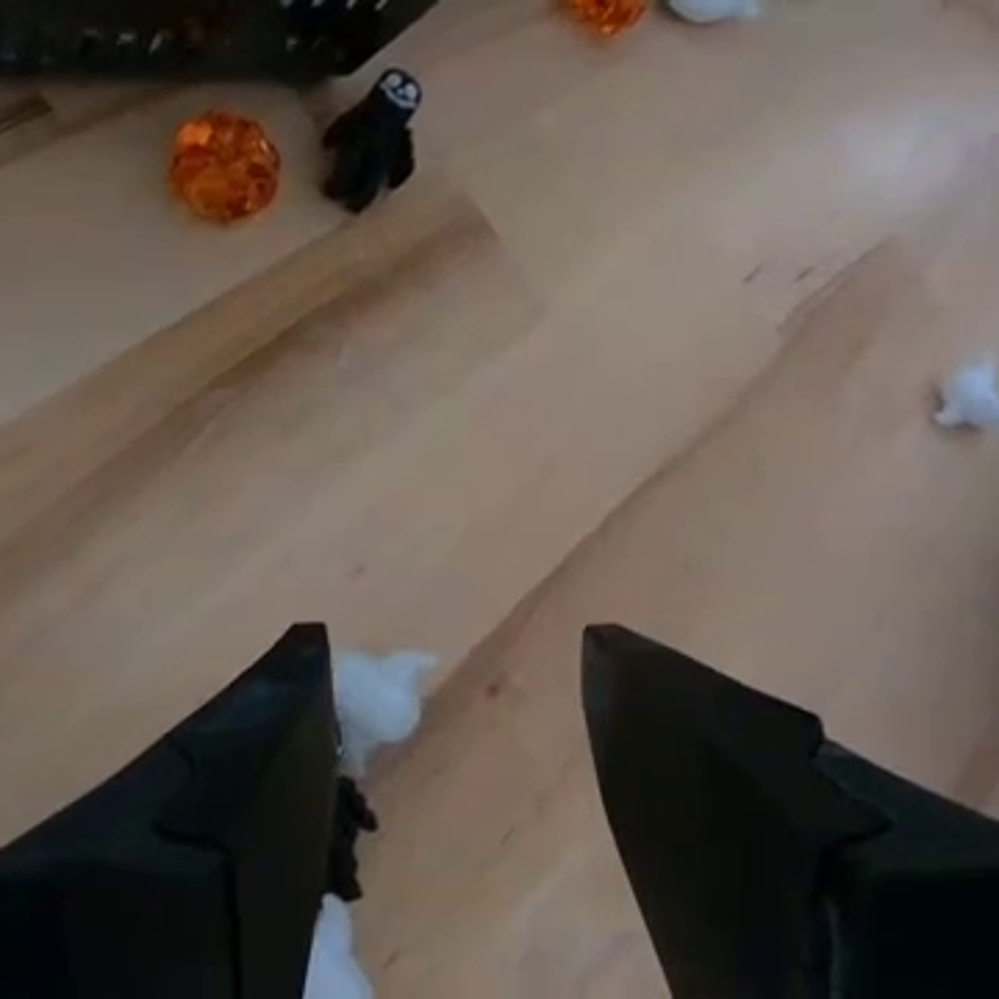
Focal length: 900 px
> The white ghost near (975,406): nearer than 400 mm to the end effector's fingertips?
Yes
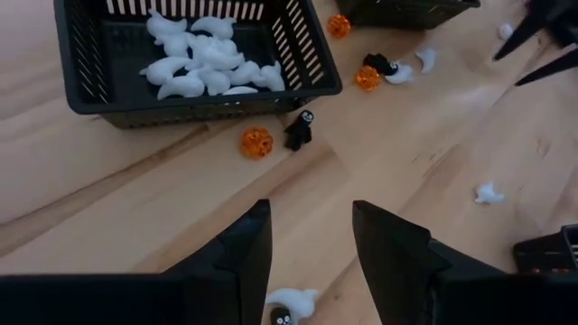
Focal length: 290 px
> The orange pumpkin near (257,139): nearer than 270 mm to the end effector's fingertips?
Yes
